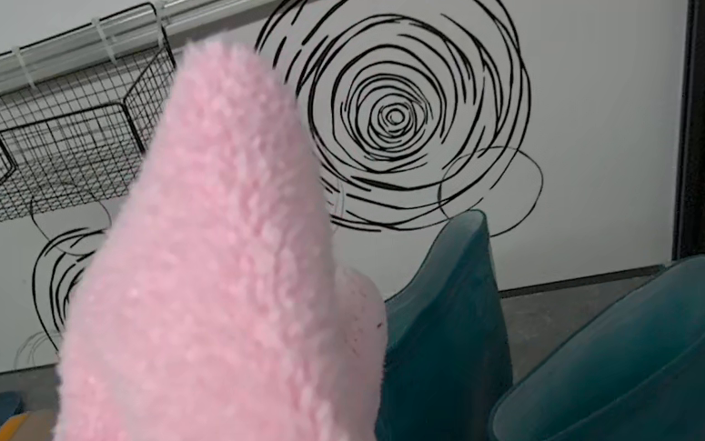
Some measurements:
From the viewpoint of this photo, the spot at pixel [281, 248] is 7.1 cm away.
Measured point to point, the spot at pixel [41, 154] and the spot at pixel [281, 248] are 80.1 cm apart.
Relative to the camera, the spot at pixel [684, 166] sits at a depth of 72.4 cm.
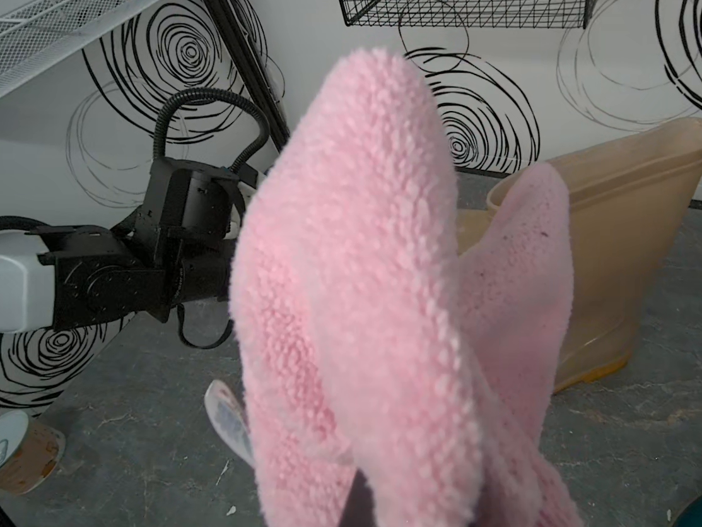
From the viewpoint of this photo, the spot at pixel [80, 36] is 60.3 cm away.
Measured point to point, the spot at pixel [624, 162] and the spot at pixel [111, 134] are 75.9 cm apart.
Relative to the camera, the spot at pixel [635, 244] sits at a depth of 30.8 cm.
